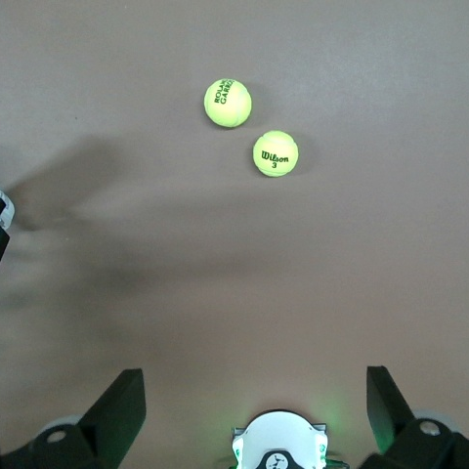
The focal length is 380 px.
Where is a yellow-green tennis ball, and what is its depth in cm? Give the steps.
Location: (227, 97)
Edges: (204, 103), (251, 103)
Size in pixels = 251 - 204 = 47 px
Real size ≈ 6.6 cm
Depth = focal length * real size / size in pixels = 380 * 6.6 / 47 = 53.4 cm
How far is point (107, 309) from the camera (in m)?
0.676
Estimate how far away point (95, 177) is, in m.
0.613
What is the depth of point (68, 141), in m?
0.597
